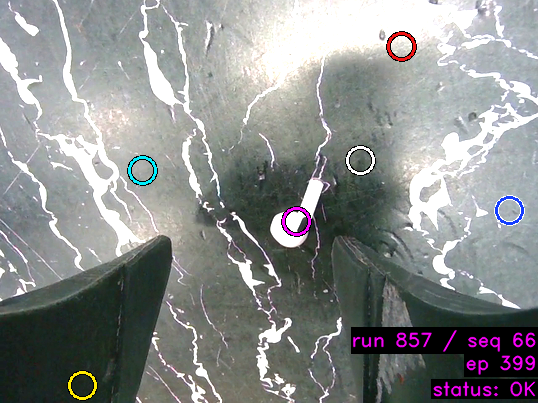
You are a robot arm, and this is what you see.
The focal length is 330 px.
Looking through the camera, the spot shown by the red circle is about 122 millimetres away.
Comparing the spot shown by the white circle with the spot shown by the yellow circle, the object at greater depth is the spot shown by the white circle.
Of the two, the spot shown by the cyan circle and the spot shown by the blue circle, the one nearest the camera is the spot shown by the blue circle.
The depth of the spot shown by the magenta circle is 142 millimetres.
